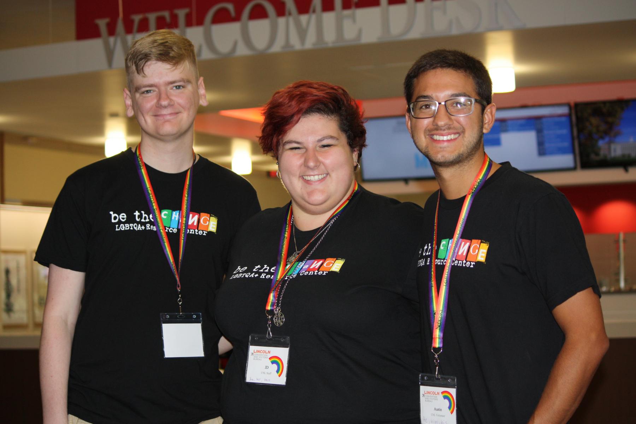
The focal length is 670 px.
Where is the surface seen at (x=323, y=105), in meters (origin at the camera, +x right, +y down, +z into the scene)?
(0.02, -0.32, 2.01)

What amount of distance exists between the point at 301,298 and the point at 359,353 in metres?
0.22

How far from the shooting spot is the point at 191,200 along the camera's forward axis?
2.17m

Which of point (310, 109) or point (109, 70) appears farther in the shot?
point (109, 70)

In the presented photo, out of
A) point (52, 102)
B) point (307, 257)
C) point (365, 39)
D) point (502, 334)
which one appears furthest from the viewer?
point (52, 102)

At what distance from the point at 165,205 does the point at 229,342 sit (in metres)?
0.50

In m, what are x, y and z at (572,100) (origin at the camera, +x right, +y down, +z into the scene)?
(2.79, -1.23, 7.30)

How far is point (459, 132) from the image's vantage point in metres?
1.86

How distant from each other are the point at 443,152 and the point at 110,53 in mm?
3846

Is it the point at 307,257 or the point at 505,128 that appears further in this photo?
the point at 505,128

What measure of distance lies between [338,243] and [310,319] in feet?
0.83

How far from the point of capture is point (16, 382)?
4629 mm

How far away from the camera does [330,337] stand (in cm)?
181

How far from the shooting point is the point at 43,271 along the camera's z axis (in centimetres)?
779

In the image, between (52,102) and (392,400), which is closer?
(392,400)

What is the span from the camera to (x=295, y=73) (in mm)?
5316

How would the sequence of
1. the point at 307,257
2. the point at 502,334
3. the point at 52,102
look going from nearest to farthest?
1. the point at 502,334
2. the point at 307,257
3. the point at 52,102

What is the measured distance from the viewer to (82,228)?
2027 millimetres

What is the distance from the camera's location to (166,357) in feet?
6.59

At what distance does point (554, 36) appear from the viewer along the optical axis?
457cm

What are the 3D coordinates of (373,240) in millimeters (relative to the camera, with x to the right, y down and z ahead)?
(162, 82, 1937)

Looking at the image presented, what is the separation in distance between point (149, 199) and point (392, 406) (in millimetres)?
971

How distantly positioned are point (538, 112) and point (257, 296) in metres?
5.36
